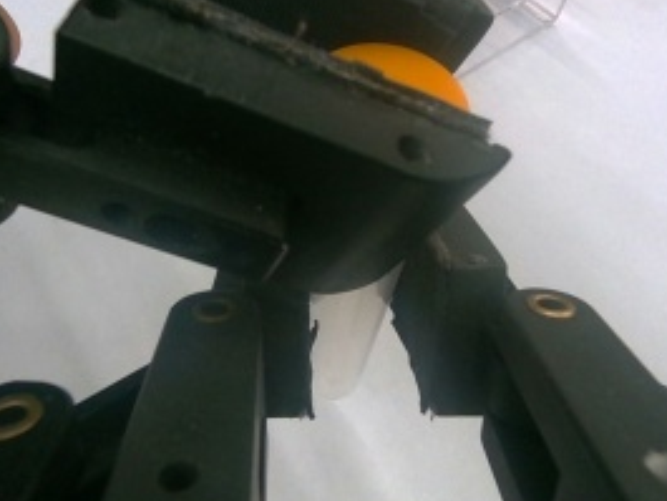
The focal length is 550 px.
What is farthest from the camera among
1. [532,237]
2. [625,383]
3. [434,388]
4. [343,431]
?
[532,237]

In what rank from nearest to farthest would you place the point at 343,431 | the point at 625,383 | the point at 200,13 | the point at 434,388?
the point at 200,13, the point at 625,383, the point at 434,388, the point at 343,431

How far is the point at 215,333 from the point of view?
70 mm

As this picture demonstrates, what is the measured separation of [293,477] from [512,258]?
0.109 m

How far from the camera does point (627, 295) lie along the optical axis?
19.9 centimetres

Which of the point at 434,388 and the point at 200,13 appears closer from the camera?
the point at 200,13

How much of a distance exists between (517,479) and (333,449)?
0.355 feet

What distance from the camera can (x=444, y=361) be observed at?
8.2 cm

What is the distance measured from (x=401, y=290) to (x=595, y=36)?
0.762ft

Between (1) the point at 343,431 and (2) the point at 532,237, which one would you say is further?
(2) the point at 532,237

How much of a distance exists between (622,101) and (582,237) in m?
0.076

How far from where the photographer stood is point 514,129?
235 millimetres

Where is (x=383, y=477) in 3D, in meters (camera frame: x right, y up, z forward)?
(0.015, -0.069, 0.170)

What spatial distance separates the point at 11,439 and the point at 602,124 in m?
0.245

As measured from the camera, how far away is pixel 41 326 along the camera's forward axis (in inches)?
7.49

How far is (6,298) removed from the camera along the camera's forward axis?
0.195 m

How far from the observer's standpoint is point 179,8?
0.124 ft

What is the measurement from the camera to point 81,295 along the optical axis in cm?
19.6

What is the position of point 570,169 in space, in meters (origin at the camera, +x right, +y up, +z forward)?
(0.096, 0.033, 0.225)

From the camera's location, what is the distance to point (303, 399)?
0.273 ft

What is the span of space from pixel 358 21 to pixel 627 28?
25.7cm

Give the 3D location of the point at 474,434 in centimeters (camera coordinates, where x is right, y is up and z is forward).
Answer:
(4.4, -5.8, 17.6)

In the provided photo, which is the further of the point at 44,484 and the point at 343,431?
the point at 343,431
